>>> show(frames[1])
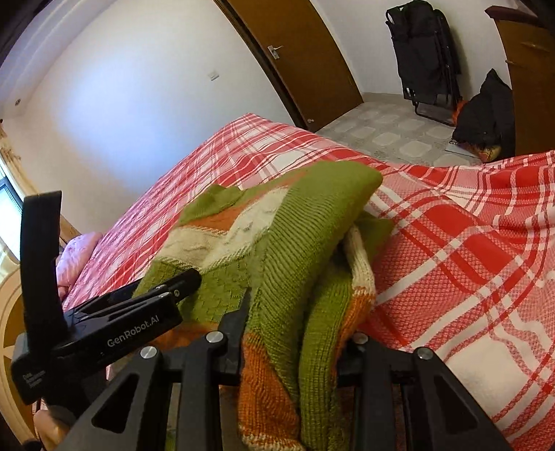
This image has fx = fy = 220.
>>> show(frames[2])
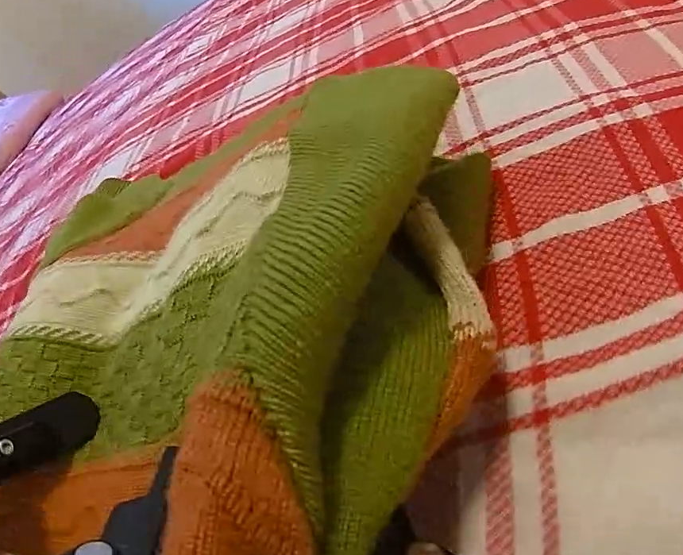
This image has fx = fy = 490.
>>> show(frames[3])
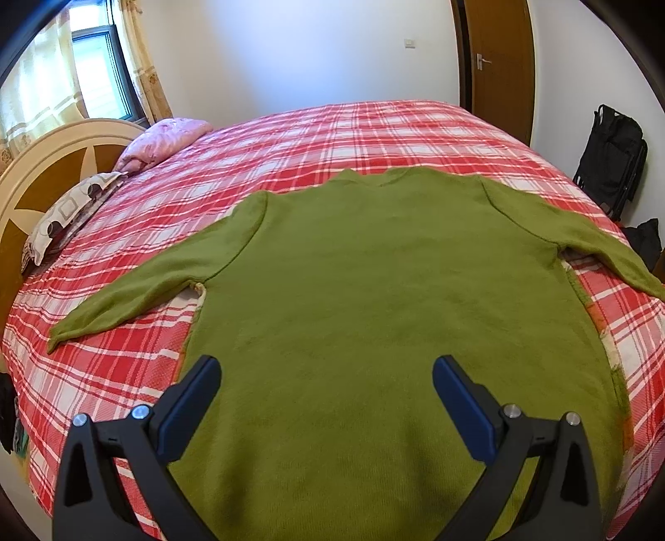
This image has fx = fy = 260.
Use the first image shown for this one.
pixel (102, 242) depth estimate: 104.7 centimetres
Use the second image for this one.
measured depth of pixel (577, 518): 8.7 centimetres
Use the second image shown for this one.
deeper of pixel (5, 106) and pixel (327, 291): pixel (5, 106)
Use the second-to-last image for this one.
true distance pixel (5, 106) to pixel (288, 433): 169.7 centimetres
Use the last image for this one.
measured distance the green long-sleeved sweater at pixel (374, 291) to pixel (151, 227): 45.9 centimetres
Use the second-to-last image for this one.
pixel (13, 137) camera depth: 114.7 centimetres
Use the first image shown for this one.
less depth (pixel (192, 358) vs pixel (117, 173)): pixel (192, 358)
